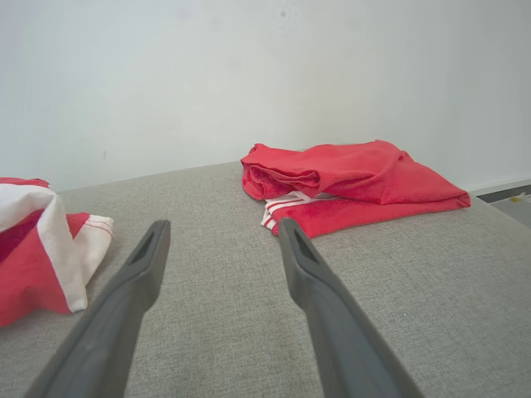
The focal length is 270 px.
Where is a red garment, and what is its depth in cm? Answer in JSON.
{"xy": [340, 187], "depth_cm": 23.9}
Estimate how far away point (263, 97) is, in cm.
52.7
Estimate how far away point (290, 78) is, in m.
0.517
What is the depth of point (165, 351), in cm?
17.1
